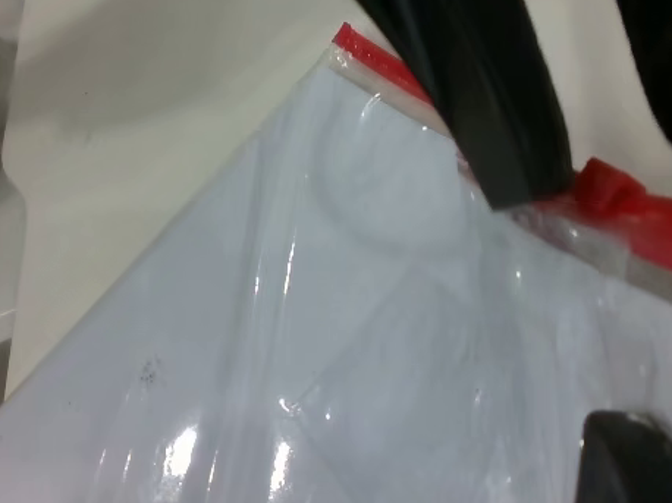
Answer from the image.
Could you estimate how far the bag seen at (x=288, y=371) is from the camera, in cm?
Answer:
32.1 cm
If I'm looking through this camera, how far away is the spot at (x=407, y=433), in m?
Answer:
0.284 m
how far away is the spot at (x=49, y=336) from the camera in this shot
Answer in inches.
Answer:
14.9 in
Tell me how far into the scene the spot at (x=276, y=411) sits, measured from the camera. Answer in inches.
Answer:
12.4 in
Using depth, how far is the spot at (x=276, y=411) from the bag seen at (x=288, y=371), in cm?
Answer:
1.5 cm
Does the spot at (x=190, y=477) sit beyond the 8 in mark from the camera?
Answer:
yes
